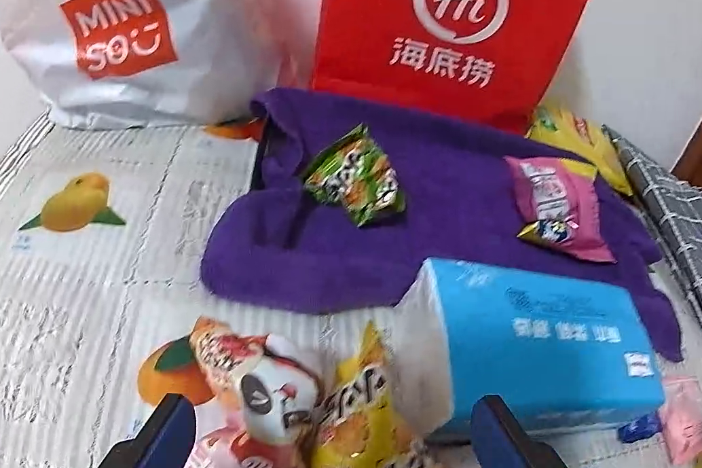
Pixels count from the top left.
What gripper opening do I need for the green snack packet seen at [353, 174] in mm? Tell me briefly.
About 52 mm.
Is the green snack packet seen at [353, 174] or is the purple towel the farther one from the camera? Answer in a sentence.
I think the green snack packet.
